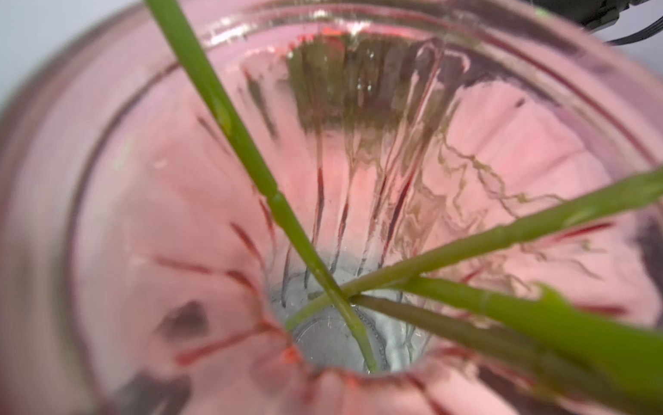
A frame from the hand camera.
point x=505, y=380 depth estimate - 90 mm
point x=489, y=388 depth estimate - 95 mm
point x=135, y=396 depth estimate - 68 mm
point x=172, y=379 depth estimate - 79 mm
